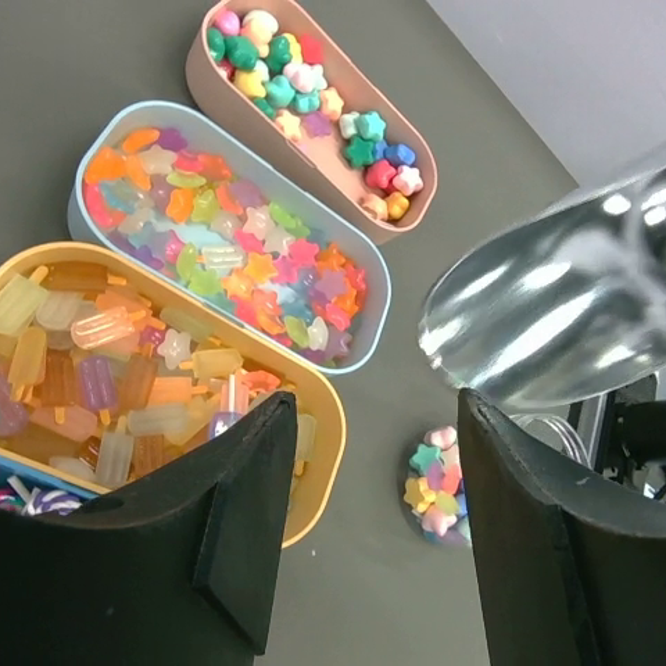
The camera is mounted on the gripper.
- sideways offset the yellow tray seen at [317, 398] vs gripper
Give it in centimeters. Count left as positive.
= +3.5
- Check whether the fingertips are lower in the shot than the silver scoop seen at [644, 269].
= yes
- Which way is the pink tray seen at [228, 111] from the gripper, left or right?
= left
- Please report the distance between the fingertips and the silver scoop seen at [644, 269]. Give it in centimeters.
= 8.7
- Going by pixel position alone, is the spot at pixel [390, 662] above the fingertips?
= no
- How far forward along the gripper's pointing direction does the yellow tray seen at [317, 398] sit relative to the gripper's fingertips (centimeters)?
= 9.8
